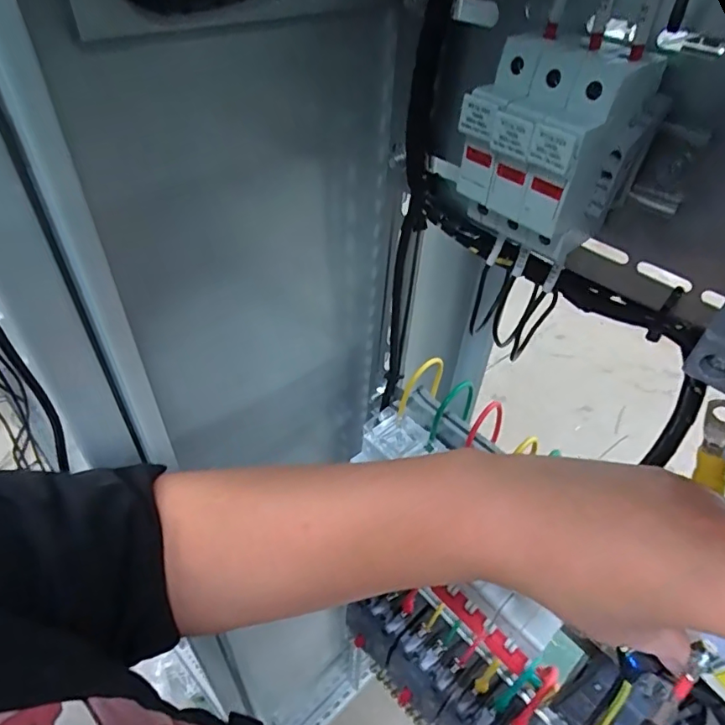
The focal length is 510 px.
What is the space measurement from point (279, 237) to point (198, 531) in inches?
9.17

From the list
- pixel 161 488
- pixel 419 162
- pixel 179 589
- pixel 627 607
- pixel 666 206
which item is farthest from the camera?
pixel 419 162

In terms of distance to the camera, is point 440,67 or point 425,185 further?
point 425,185

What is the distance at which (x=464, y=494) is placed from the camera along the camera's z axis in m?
0.209

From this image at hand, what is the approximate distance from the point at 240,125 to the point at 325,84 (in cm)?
5.7

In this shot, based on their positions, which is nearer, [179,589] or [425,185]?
[179,589]

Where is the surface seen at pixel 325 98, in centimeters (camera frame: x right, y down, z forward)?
(-2.3, -16.3, 31.3)

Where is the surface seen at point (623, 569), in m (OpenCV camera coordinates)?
(0.096, 0.076, 0.187)

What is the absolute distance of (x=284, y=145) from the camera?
33.4 centimetres

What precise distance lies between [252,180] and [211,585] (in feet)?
0.826

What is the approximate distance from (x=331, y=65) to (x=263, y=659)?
2.831 ft

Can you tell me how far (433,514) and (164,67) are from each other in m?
0.228

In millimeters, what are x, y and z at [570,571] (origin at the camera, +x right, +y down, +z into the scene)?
(78, 78, 190)

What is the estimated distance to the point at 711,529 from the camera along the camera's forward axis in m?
0.191

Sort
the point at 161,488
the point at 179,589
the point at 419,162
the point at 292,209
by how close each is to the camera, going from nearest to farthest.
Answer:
the point at 179,589, the point at 161,488, the point at 419,162, the point at 292,209

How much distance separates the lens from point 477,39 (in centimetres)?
26.2

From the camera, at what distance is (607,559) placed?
18.9cm

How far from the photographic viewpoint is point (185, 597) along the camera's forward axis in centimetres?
24.8

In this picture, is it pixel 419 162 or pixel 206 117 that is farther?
pixel 419 162

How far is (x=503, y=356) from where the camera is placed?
2004mm

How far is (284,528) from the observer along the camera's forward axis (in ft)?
0.778

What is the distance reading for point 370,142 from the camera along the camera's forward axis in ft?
1.153

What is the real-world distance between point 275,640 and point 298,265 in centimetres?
66.9
